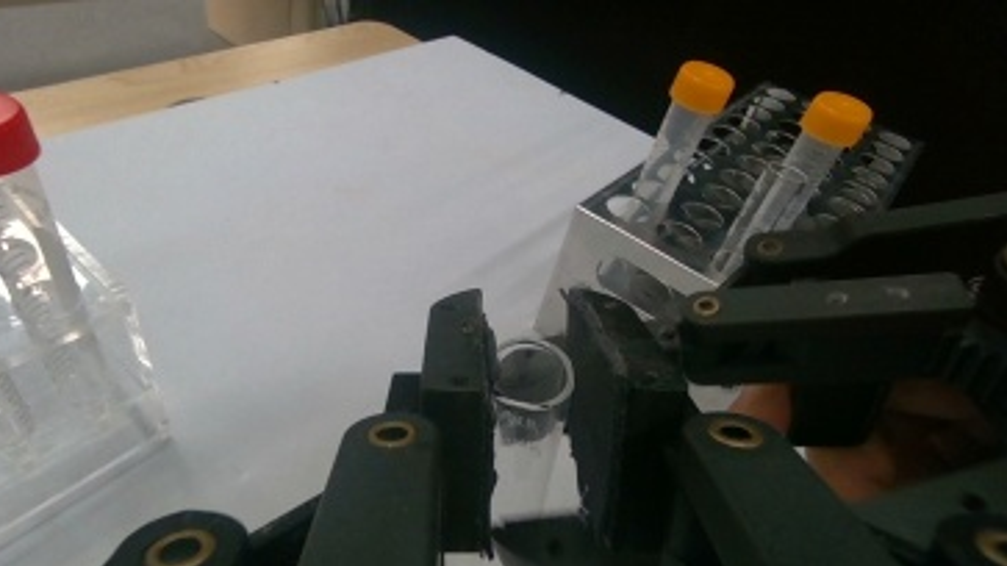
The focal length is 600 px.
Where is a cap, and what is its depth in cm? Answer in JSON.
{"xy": [836, 117], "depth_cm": 21.5}
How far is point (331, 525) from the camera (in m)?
0.058
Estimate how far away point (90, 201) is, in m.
0.310
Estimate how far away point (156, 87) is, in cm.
44.1
